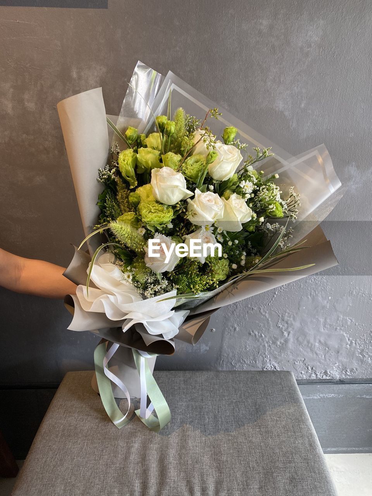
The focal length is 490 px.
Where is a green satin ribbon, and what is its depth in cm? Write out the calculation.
Location: (150, 388)
Edges: (94, 357), (164, 425)
Size in the image = √((164 - 94)² + (425 - 357)²) = 98 px
True size ≈ 18.0 cm
Distance = focal length · true size / size in the image = 490 · 18.0 / 98 = 90.0 cm
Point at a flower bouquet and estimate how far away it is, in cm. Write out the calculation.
Location: (179, 226)
Edges: (112, 419), (221, 109)
Size in the image = √((221 - 112)² + (419 - 109)²) = 329 px
True size ≈ 52.7 cm
Distance = focal length · true size / size in the image = 490 · 52.7 / 329 = 78.5 cm
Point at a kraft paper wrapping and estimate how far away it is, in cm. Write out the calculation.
Location: (89, 189)
Edges: (67, 152), (325, 268)
Size in the image = √((325 - 67)² + (268 - 152)²) = 283 px
True size ≈ 46.2 cm
Distance = focal length · true size / size in the image = 490 · 46.2 / 283 = 80.0 cm
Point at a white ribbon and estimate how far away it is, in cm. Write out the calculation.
Location: (116, 378)
Edges: (110, 347), (126, 416)
Size in the image = √((126 - 110)² + (416 - 347)²) = 71 px
True size ≈ 12.8 cm
Distance = focal length · true size / size in the image = 490 · 12.8 / 71 = 88.3 cm
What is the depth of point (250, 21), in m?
0.96
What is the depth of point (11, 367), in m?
1.22
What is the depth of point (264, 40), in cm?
97.3
